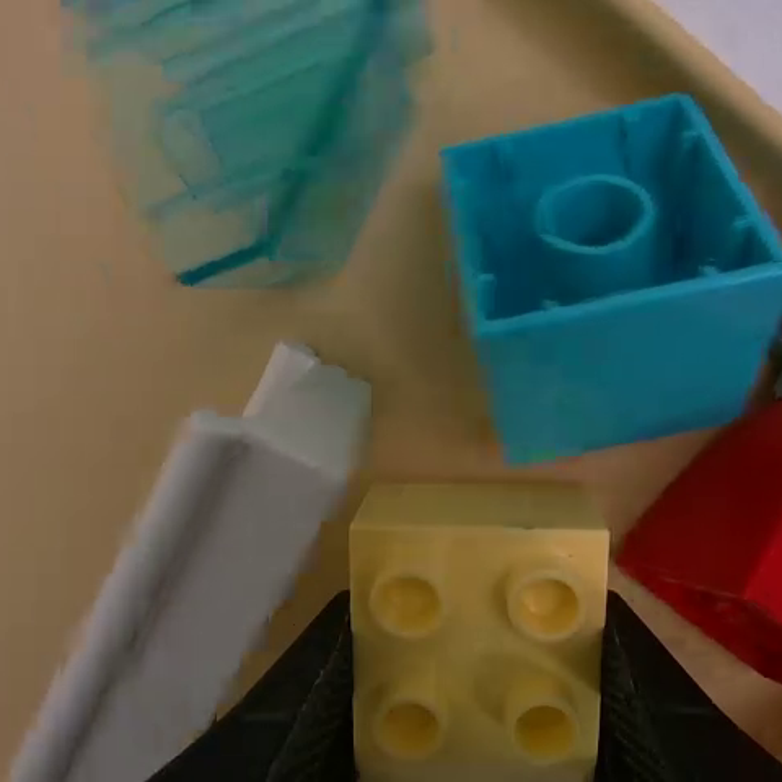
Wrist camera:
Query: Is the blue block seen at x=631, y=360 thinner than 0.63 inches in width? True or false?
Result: false
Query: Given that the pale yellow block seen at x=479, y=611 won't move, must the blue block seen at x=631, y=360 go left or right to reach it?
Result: left
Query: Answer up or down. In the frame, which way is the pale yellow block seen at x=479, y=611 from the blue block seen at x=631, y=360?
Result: down
